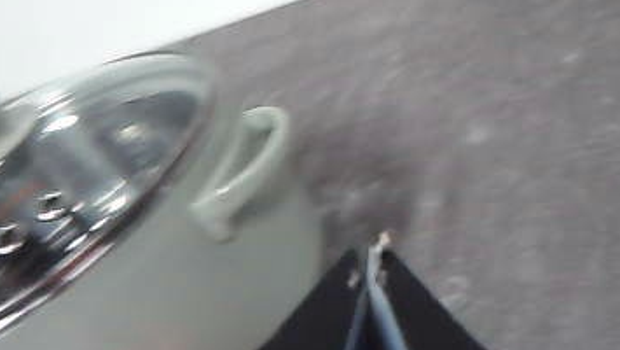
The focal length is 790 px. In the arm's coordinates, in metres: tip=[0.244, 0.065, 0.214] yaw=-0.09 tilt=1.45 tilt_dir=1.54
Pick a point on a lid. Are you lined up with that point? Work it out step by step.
Lid: pixel (27, 188)
Where the gripper would land if lowered vertically: below the image
Gap right in the image ≈ -0.218 m
Gap up in the image ≈ 0.236 m
Image right, in the arm's axes = (cos(yaw), sin(yaw)) = (cos(-0.09), sin(-0.09)) = (0.996, -0.090)
Image up, in the arm's axes = (-sin(yaw), cos(yaw)) = (0.090, 0.996)
Move = gap right × image right + gap up × image up = -0.218 × (0.996, -0.090) + 0.236 × (0.090, 0.996) = (-0.196, 0.255) m
Goal = tip + move = (0.244, 0.065) + (-0.196, 0.255) = (0.048, 0.320) m
Distance to move = √((-0.196)² + 0.255²) = 0.322 m
Lined up (within 0.02 m)? 0.322 ≥ 0.02, so no
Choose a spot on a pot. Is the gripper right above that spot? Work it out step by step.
Pot: pixel (100, 237)
Where the gripper would land if lowered vertically: below the image
Gap right in the image ≈ -0.147 m
Gap up in the image ≈ 0.158 m
Image right, in the arm's axes = (cos(yaw), sin(yaw)) = (cos(-0.09), sin(-0.09)) = (0.996, -0.090)
Image up, in the arm's axes = (-sin(yaw), cos(yaw)) = (0.090, 0.996)
Move = gap right × image right + gap up × image up = -0.147 × (0.996, -0.090) + 0.158 × (0.090, 0.996) = (-0.132, 0.171) m
Goal = tip + move = (0.244, 0.065) + (-0.132, 0.171) = (0.112, 0.236) m
Distance to move = √((-0.132)² + 0.171²) = 0.216 m
Lined up (within 0.02 m)? 0.216 ≥ 0.02, so no
